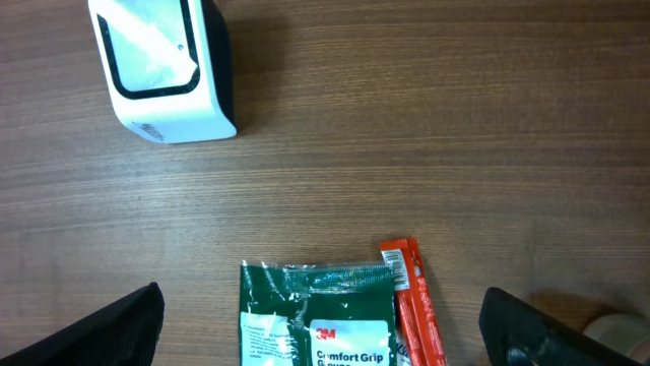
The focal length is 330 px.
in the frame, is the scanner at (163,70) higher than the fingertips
yes

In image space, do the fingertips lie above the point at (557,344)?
yes

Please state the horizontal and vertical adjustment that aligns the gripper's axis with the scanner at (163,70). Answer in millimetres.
122 millimetres left / 45 millimetres up

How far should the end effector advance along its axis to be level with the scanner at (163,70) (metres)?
0.188 metres

